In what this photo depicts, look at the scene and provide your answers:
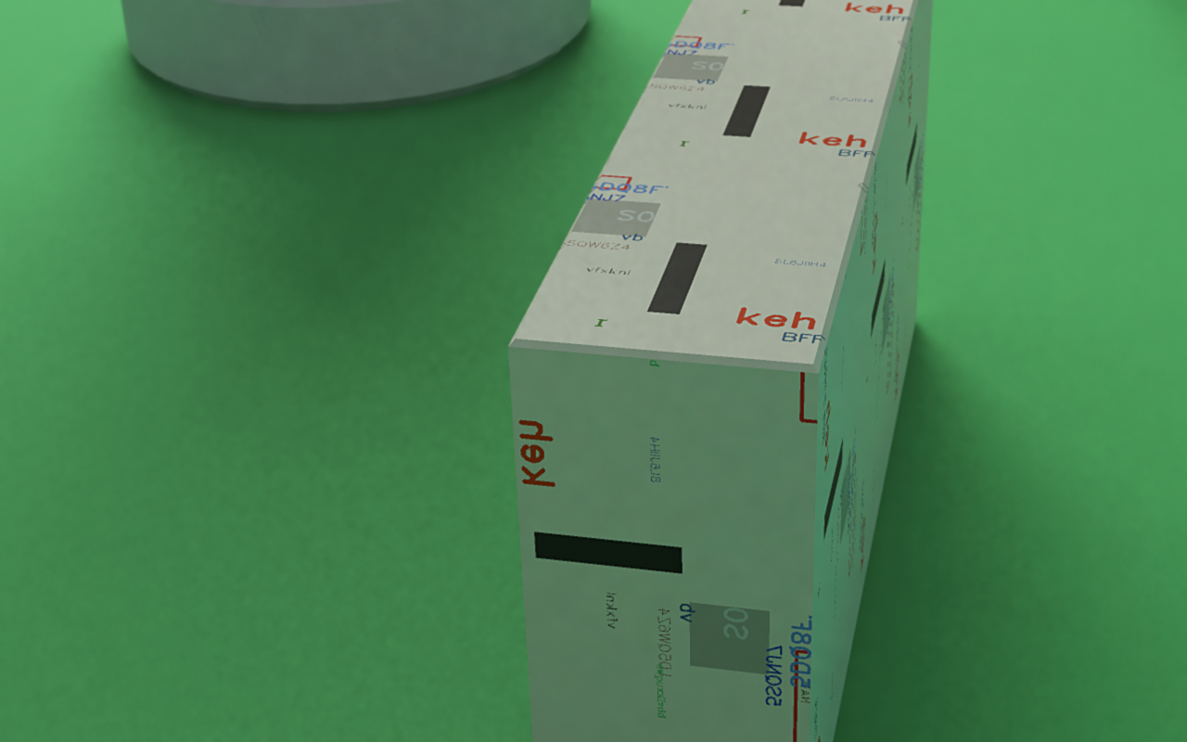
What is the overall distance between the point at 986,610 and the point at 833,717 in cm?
4.6

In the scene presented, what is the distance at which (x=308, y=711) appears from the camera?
335 mm

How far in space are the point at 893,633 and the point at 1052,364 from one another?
0.324 ft

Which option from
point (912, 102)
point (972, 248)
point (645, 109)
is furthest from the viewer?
point (972, 248)

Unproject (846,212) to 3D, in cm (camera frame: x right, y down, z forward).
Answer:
(3.6, -2.2, 29.1)

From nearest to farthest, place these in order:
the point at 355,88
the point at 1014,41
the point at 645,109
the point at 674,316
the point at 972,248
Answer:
1. the point at 674,316
2. the point at 645,109
3. the point at 972,248
4. the point at 355,88
5. the point at 1014,41

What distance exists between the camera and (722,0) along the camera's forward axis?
36.7 centimetres

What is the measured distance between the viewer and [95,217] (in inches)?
19.63

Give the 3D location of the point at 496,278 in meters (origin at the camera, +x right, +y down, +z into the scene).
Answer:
(-0.022, -0.021, 0.464)

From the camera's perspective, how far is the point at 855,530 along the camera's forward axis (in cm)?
33.1

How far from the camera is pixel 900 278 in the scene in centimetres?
38.3

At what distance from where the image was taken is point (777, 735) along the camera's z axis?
0.28 metres

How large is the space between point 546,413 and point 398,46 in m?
0.29

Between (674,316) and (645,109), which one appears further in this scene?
(645,109)

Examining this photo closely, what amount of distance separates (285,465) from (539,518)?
0.14m

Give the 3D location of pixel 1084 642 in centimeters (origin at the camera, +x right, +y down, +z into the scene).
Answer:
(8.2, 4.5, 34.4)

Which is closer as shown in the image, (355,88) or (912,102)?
(912,102)

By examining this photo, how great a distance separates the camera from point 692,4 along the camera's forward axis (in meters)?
0.37

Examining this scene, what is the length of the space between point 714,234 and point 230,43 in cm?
28.8

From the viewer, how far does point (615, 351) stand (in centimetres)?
26.0

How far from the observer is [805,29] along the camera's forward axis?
0.35 metres

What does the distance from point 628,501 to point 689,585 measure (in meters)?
0.01

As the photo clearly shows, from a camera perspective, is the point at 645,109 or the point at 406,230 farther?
the point at 406,230
